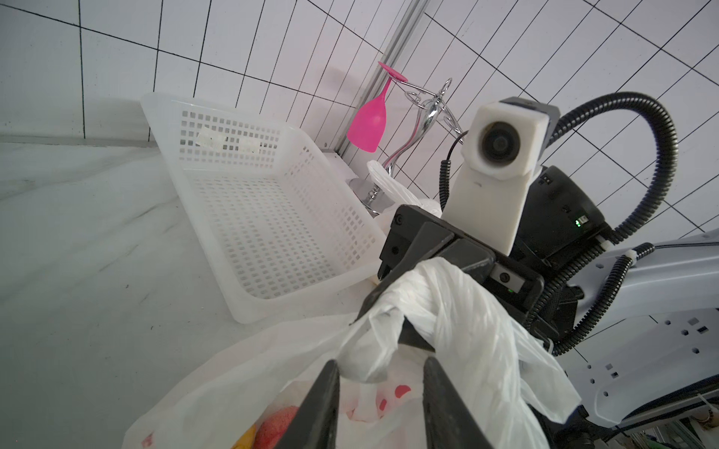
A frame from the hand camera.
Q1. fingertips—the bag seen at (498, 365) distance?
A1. Something like 46 mm.

